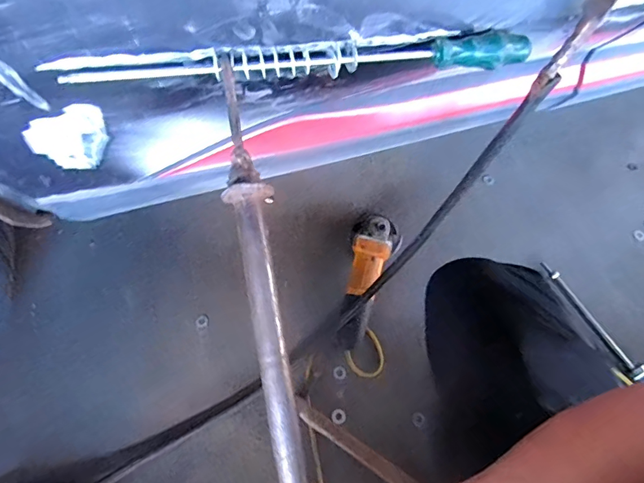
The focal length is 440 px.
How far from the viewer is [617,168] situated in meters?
1.001

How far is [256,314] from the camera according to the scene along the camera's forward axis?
1.012 ft

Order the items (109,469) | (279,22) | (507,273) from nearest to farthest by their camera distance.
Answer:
(279,22) < (507,273) < (109,469)

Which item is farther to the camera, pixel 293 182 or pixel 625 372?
pixel 293 182

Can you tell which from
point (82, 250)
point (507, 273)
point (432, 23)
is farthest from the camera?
point (82, 250)

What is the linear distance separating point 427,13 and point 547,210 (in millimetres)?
696

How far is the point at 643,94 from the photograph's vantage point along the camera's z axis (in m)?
1.020

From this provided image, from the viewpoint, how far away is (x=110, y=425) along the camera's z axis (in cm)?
78.3

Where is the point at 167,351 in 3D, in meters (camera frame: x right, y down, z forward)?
(-0.292, 0.208, 0.833)

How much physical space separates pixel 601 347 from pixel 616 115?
553 millimetres

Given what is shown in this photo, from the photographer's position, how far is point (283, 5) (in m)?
0.327

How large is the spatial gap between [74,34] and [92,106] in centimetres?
7.3

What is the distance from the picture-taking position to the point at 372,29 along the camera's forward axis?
366 mm

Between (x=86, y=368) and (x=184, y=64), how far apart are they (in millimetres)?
700

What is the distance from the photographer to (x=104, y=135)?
40.4 cm

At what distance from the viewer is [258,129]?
0.494 meters

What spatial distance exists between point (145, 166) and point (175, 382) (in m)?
0.485

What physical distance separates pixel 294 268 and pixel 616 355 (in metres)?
0.636

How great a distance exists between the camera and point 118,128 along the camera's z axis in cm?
40.1

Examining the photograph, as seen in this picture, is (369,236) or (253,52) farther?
(369,236)

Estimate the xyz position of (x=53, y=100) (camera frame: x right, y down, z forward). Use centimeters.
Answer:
(-21.5, -11.3, 34.9)

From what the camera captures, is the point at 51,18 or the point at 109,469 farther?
the point at 109,469

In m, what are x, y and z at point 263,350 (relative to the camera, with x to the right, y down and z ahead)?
(-0.041, 0.076, 0.307)
